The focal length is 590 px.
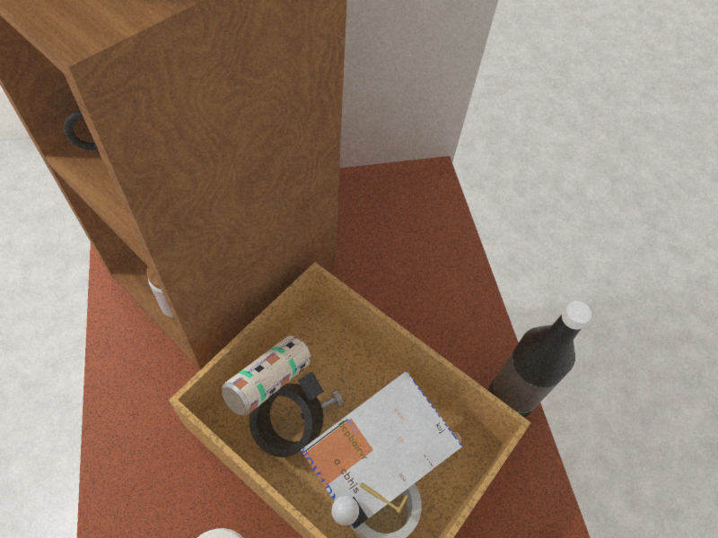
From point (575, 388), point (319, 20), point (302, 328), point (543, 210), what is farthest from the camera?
point (543, 210)

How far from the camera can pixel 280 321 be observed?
3.108 ft

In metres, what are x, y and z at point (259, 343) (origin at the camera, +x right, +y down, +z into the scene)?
(-0.156, 0.118, 0.932)

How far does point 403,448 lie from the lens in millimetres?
808

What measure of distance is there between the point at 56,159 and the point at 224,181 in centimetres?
26.6

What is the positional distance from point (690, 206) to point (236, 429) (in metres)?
2.120

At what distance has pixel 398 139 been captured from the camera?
3.833 feet

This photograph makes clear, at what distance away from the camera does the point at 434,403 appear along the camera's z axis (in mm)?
950

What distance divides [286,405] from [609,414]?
4.302ft

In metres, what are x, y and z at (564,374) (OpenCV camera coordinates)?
(0.273, 0.141, 0.789)

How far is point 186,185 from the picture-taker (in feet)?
2.054

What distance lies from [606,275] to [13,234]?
2.110 metres

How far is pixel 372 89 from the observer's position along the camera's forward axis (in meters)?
1.046

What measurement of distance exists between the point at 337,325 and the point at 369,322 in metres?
0.096

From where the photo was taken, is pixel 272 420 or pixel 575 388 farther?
pixel 575 388

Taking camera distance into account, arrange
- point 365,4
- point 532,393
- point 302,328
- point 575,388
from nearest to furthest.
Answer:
point 532,393 → point 365,4 → point 302,328 → point 575,388

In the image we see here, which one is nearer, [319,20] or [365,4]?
[319,20]

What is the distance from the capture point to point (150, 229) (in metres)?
0.628

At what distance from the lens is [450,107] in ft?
3.679

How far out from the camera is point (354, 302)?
3.023ft

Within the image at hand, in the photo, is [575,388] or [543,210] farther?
[543,210]

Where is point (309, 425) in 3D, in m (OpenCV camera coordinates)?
(-0.071, 0.222, 0.838)

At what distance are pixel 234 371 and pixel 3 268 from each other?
58.95 inches
